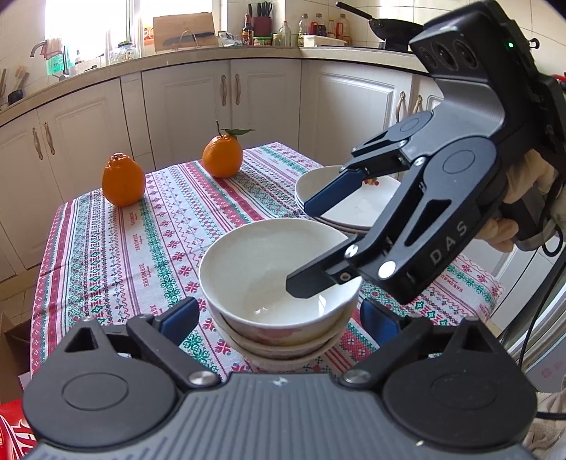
How much distance lies between pixel [432, 302] and pixel [350, 127], point to point? Use millimeters. A rough figure will do. Say it as you would aloud.
Answer: nine hundred thirty-eight millimetres
Need depth of pixel [350, 127] from the camera. Use millimeters. A rough figure will do. Say it as you would aloud.
Answer: one thousand sixteen millimetres
am i right that pixel [206, 234] is further from camera than pixel [220, 38]
Answer: no
Out of pixel [479, 253] and pixel [236, 80], which is closer in?
Answer: pixel [479, 253]
Range to pixel [379, 80]? Use millimeters. A rough figure will do. Say it as you would aloud.
Answer: seven hundred eighty-six millimetres
From the viewpoint of this shot, is pixel [432, 302] under 200 millimetres away?
Answer: no
what is distance between pixel [236, 80] and pixel [220, 38]
Use millimeters. A rough figure will do. Say it as you would aloud.
Answer: five hundred fourteen millimetres
